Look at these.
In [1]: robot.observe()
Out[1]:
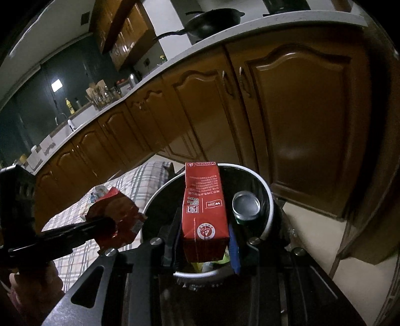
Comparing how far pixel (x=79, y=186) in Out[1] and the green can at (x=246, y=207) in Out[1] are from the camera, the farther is pixel (x=79, y=186) in Out[1].
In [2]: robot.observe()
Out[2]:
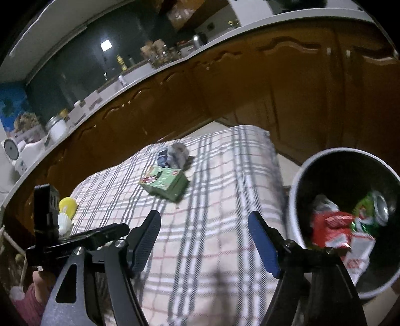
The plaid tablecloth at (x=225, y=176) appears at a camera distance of twenty-three centimetres.
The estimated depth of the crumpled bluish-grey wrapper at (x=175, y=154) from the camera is twenty-eight centimetres.
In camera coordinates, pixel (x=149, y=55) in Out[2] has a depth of one hundred twenty-five centimetres.
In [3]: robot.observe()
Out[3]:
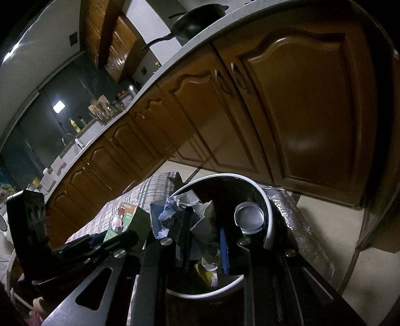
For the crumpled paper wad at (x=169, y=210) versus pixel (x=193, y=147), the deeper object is pixel (x=193, y=147).
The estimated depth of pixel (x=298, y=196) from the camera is fifty-eight centimetres.
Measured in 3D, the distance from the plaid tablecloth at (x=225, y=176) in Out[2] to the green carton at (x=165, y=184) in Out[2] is nine centimetres.
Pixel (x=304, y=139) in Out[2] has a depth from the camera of fifty-nine centimetres.
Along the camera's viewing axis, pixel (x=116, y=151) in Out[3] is one hundred thirty-five centimetres out.
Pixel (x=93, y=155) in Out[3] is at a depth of one hundred twenty-one centimetres.
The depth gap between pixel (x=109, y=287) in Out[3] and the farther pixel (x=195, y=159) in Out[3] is one hundred six centimetres.
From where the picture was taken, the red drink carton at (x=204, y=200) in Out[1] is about twelve centimetres away.
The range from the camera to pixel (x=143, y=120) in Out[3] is one hundred twenty centimetres.
